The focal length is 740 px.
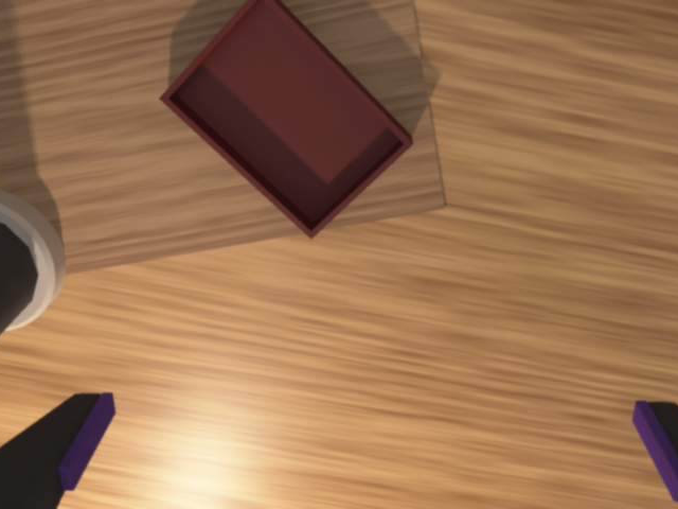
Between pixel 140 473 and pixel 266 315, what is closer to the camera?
pixel 266 315

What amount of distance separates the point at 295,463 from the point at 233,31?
11.73 inches

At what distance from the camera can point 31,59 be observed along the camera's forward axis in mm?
420

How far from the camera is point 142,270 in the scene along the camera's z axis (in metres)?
0.471

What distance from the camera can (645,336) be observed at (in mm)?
473

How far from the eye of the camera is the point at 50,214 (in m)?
0.457

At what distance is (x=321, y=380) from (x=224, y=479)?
0.112 meters

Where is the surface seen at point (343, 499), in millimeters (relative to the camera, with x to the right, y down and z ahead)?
(4, 179, 537)

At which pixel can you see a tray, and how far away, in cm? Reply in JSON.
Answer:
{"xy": [287, 115], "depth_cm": 42.3}

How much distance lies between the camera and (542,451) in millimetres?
512

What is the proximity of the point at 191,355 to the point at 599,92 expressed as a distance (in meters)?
0.303

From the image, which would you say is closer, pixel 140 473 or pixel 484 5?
pixel 484 5

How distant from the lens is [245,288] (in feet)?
1.552

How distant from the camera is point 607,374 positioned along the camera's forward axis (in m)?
0.486

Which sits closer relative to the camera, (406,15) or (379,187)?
(406,15)

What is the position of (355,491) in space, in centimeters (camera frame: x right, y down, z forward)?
(1.2, 17.1, 53.4)

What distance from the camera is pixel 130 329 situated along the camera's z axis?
1.603 feet

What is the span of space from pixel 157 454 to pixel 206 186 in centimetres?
20.7
